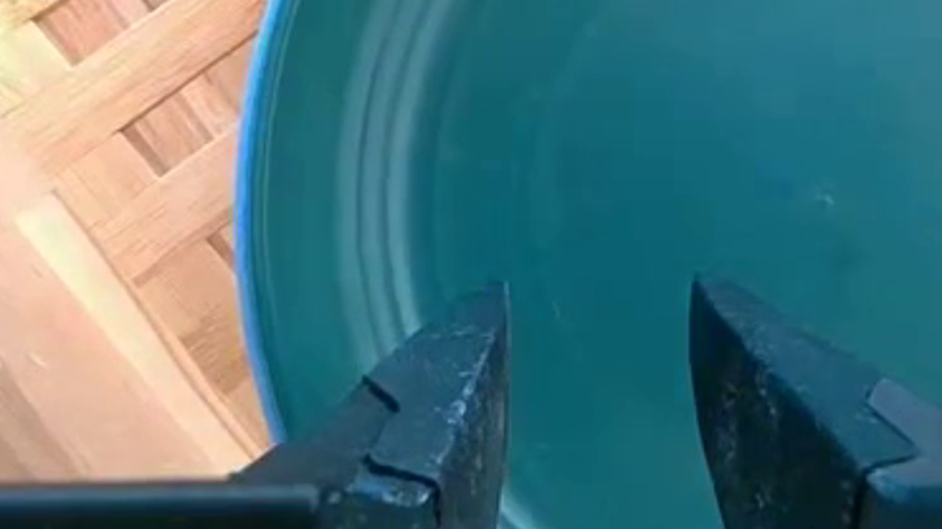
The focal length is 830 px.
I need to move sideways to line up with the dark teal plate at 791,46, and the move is 4 cm right.
